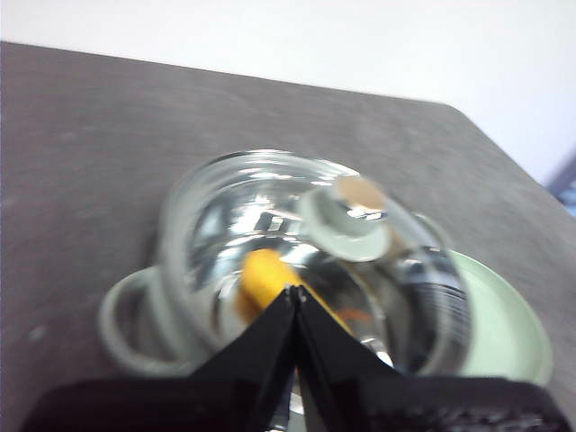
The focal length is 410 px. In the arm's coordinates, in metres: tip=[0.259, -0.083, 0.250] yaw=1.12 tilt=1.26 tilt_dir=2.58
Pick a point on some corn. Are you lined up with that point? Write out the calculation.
Corn: at (263, 280)
Spot straight below the gripper: below the image
Offset right in the image ~ 0.015 m
Offset up in the image ~ 0.109 m
Image right, in the arm's axes = (cos(yaw), sin(yaw)) = (cos(1.12), sin(1.12)) = (0.436, 0.900)
Image up, in the arm's axes = (-sin(yaw), cos(yaw)) = (-0.900, 0.436)
Move = offset right * image right + offset up * image up = 0.015 * (0.436, 0.900) + 0.109 * (-0.900, 0.436) = (-0.092, 0.061) m
New position = tip + move = (0.259, -0.083) + (-0.092, 0.061) = (0.167, -0.022) m
Distance to move = sqrt((-0.092)**2 + 0.061**2) = 0.110 m
Lined up (within 0.02 m)? 0.110 >= 0.02, so no
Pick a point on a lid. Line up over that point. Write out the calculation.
Lid: at (271, 217)
Spot straight below the gripper: below the image
Offset right in the image ~ 0.023 m
Offset up in the image ~ 0.213 m
Image right, in the arm's axes = (cos(yaw), sin(yaw)) = (cos(1.12), sin(1.12)) = (0.436, 0.900)
Image up, in the arm's axes = (-sin(yaw), cos(yaw)) = (-0.900, 0.436)
Move = offset right * image right + offset up * image up = 0.023 * (0.436, 0.900) + 0.213 * (-0.900, 0.436) = (-0.182, 0.114) m
New position = tip + move = (0.259, -0.083) + (-0.182, 0.114) = (0.077, 0.031) m
Distance to move = sqrt((-0.182)**2 + 0.114**2) = 0.215 m
Lined up before the move (within 0.02 m)? 0.215 >= 0.02, so no
